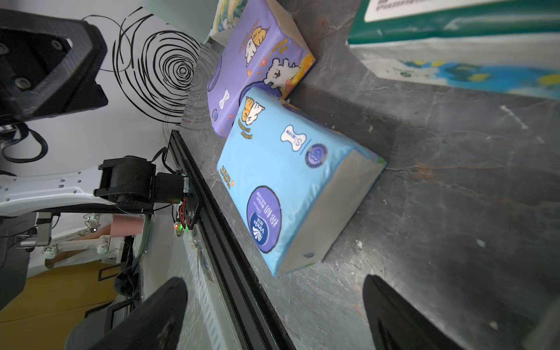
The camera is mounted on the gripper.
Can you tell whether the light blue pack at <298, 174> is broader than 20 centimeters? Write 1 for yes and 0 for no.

0

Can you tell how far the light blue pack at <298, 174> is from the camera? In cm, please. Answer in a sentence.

The camera sees the light blue pack at <298, 174> at a depth of 12.6 centimeters.

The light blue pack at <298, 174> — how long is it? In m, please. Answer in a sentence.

The longest side of the light blue pack at <298, 174> is approximately 0.135 meters.

